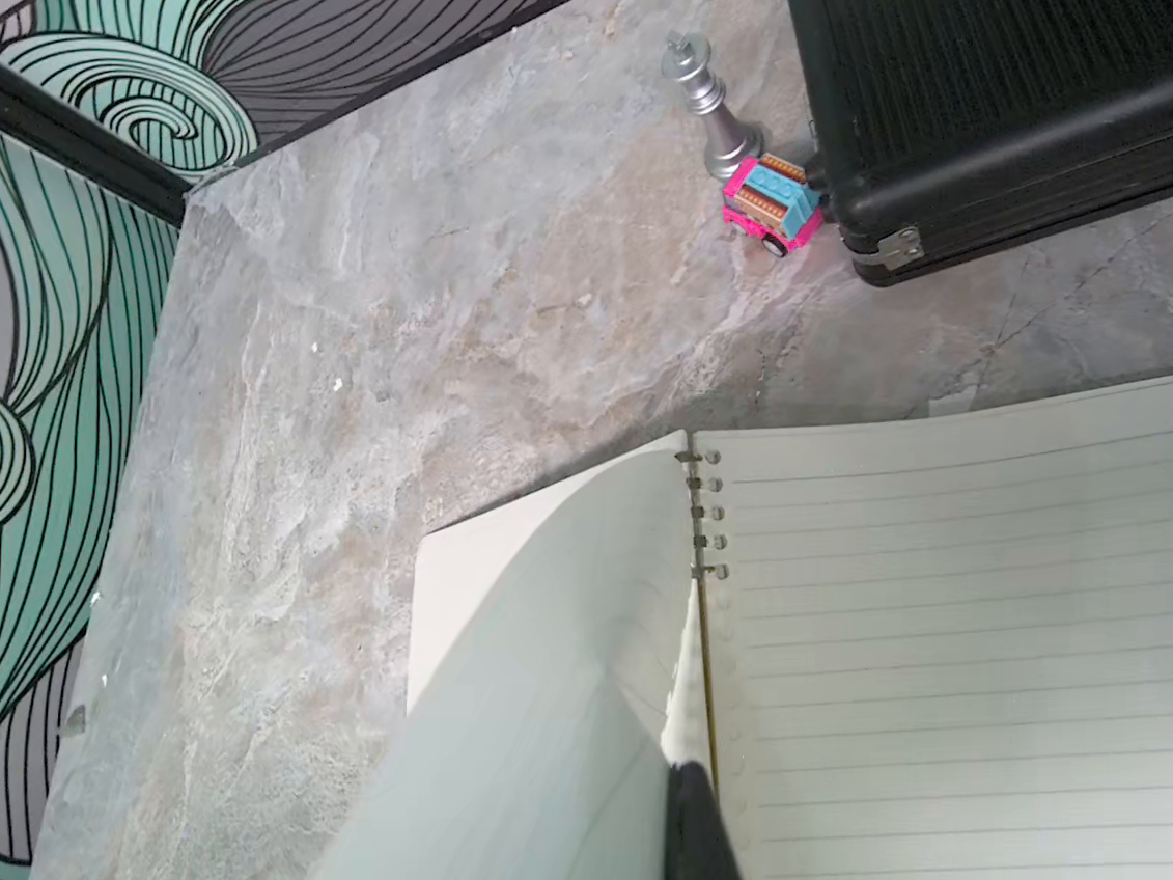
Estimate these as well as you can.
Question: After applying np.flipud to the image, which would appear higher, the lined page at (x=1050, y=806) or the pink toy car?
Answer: the lined page

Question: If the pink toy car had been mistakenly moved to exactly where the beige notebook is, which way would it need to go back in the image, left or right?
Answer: left

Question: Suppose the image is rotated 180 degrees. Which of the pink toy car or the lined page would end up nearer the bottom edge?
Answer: the pink toy car

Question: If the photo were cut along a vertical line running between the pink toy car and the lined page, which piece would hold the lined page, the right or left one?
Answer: right

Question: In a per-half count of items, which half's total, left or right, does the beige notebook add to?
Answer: right

